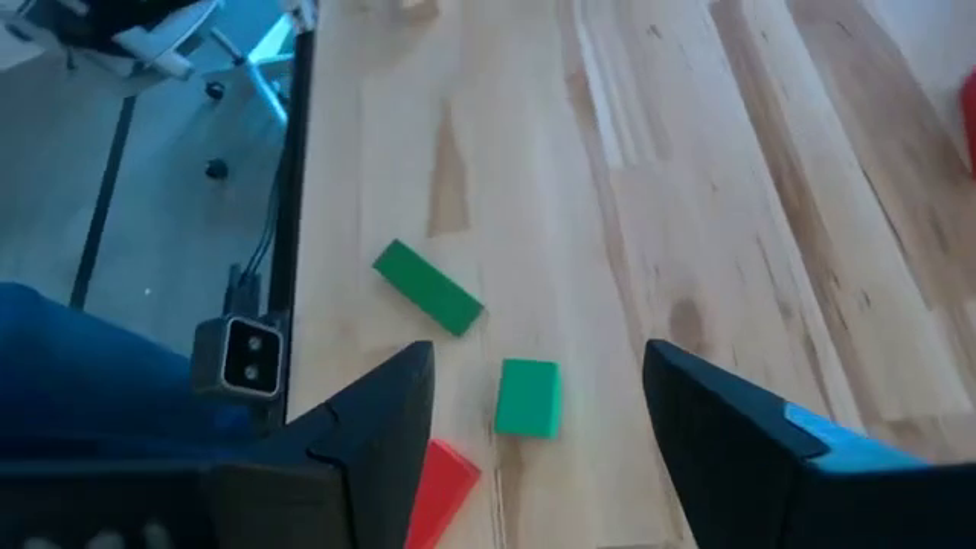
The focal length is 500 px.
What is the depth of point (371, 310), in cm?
32.4
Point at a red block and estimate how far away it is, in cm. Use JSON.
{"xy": [449, 478], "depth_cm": 25.6}
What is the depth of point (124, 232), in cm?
175.9
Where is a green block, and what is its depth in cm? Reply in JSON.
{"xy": [415, 276], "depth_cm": 30.9}
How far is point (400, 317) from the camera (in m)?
0.317
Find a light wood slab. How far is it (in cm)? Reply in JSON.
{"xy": [668, 166], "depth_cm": 30.4}
